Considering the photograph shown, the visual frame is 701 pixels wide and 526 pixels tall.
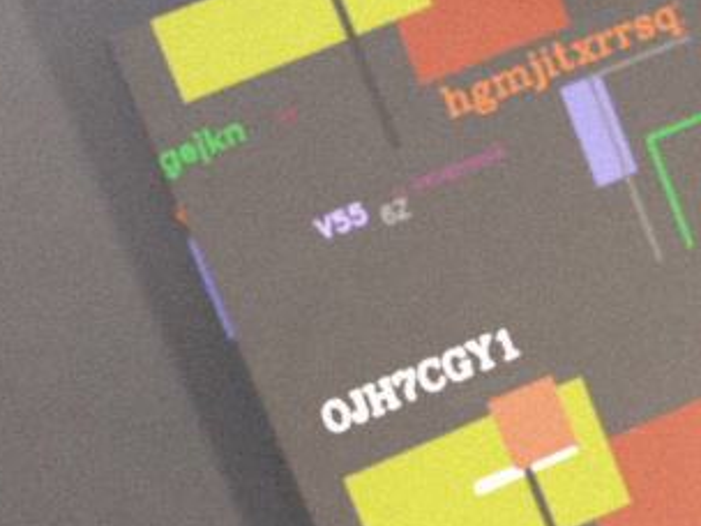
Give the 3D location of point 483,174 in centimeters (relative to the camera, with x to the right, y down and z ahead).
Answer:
(2.1, -1.4, 21.8)

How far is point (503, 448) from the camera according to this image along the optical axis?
220mm

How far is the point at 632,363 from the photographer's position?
22.0 centimetres

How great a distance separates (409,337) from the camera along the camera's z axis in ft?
0.71

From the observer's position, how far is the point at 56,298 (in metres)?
0.23

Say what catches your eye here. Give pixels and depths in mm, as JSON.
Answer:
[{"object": "book", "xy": [683, 298], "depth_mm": 221}]

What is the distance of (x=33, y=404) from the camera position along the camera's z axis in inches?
8.87

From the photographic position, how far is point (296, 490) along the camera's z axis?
0.22m

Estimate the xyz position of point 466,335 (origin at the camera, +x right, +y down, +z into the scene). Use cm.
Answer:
(1.9, 1.2, 21.9)

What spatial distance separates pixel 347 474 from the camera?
0.22 meters

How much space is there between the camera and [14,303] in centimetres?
22.5
